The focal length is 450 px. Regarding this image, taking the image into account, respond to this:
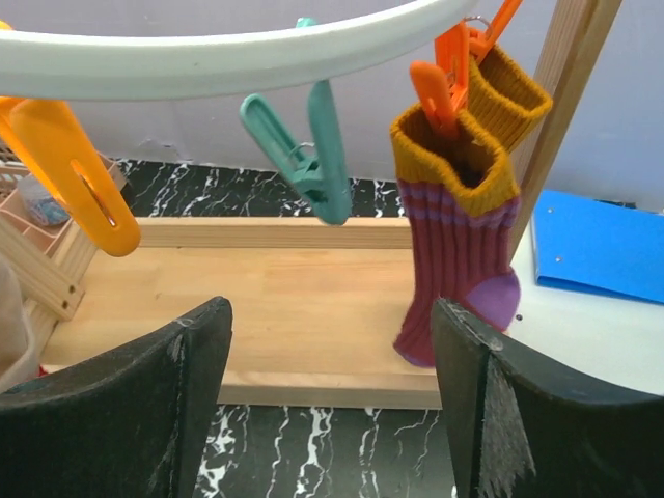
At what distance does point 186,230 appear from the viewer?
24.77 inches

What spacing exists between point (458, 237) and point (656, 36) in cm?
44.8

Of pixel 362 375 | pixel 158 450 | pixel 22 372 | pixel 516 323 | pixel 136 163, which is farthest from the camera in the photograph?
pixel 136 163

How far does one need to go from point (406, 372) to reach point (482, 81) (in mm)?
376

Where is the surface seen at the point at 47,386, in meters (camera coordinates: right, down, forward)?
(-0.048, 0.023, 0.077)

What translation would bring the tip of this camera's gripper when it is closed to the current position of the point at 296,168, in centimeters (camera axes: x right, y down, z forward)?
(-1.2, -4.9, 1.8)

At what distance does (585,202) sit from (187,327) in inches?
25.54

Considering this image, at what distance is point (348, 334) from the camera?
1.788 feet

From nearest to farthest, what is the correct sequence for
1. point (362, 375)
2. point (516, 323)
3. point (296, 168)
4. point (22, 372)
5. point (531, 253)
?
point (296, 168), point (22, 372), point (362, 375), point (516, 323), point (531, 253)

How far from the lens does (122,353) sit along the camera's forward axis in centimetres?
9.6

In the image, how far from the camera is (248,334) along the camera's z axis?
21.87 inches

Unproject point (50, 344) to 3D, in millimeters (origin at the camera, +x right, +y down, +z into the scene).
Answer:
(-349, 119, 568)

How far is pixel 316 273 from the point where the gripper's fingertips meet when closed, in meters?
0.46

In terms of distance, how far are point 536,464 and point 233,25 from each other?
0.64 m

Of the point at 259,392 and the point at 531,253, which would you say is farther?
the point at 531,253

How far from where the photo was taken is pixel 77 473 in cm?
6.6

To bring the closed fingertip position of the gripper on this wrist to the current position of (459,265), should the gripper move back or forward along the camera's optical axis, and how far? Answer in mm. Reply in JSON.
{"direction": "forward", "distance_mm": 110}

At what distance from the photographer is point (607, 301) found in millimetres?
535

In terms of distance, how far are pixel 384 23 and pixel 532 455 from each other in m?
0.12

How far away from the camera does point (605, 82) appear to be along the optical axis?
53.5cm

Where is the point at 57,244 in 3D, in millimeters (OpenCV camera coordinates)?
(-374, -6, 627)

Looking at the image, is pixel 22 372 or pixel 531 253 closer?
pixel 22 372

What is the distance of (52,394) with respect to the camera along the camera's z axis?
0.232 ft

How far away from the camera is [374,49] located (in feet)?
0.44

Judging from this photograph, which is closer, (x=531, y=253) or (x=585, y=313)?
(x=585, y=313)

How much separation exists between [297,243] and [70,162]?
49.5 cm

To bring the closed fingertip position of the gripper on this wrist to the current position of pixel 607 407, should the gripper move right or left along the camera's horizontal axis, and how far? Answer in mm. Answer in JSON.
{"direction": "right", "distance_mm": 31}
